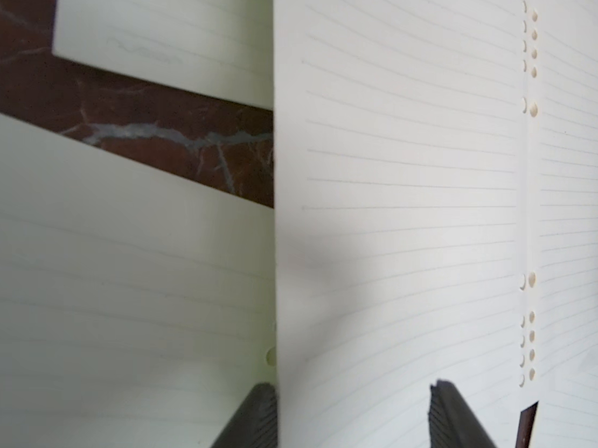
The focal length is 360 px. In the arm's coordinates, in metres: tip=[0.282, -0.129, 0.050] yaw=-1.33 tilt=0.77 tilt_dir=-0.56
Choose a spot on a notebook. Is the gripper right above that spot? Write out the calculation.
Notebook: pixel (56, 284)
Going straight down, the gripper lands at: (305, 364)
Offset right in the image ≈ -0.064 m
Offset up in the image ≈ 0.031 m
Image right, in the arm's axes = (cos(yaw), sin(yaw)) = (cos(-1.33), sin(-1.33)) = (0.238, -0.971)
Image up, in the arm's axes = (-sin(yaw), cos(yaw)) = (0.971, 0.238)
Move = offset right * image right + offset up * image up = -0.064 * (0.238, -0.971) + 0.031 * (0.971, 0.238) = (0.015, 0.070) m
New position = tip + move = (0.282, -0.129) + (0.015, 0.070) = (0.297, -0.059) m
Length of the move = sqrt(0.015^2 + 0.070^2) = 0.072 m
Lined up (within 0.02 m)? 0.072 >= 0.02, so no
